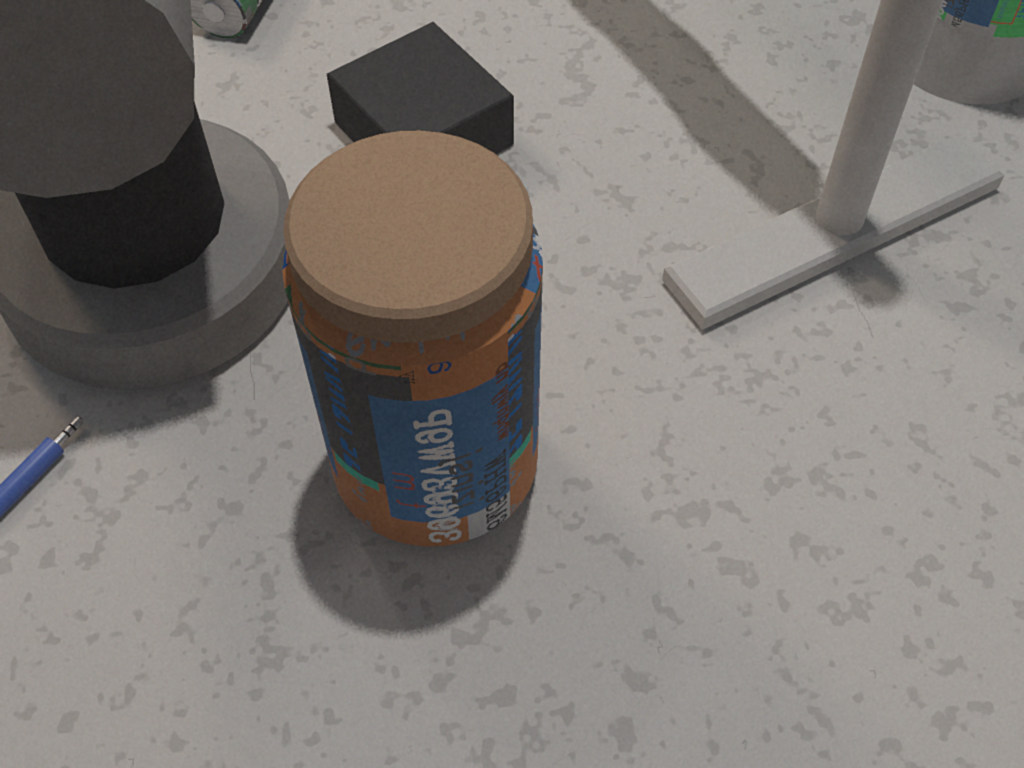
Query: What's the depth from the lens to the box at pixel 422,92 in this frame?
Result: 53.2cm.
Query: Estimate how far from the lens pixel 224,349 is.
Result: 47.9cm.
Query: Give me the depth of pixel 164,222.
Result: 44.9cm.
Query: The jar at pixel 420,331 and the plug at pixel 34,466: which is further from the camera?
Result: The plug.
